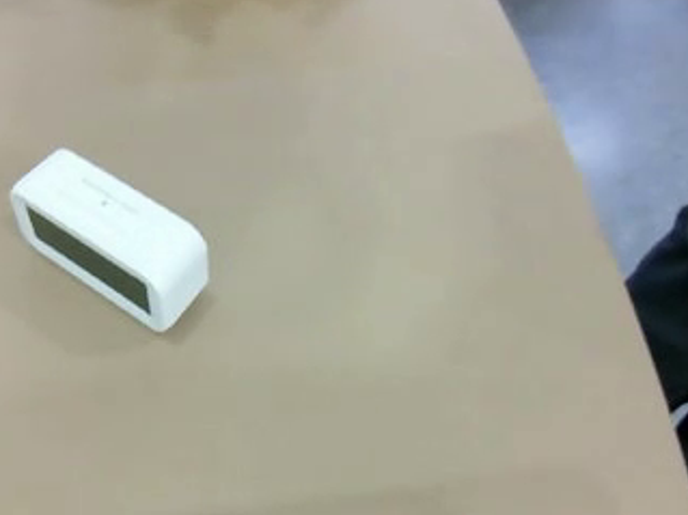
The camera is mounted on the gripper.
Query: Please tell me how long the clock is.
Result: roughly 0.140 meters
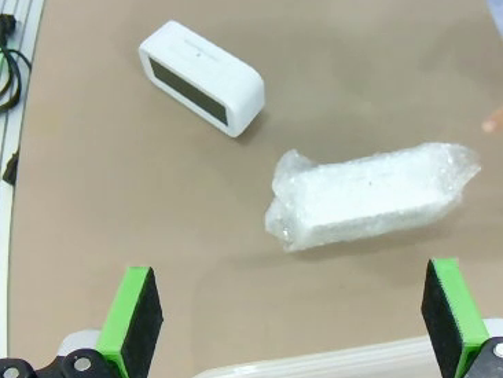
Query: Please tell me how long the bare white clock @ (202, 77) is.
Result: roughly 0.140 meters
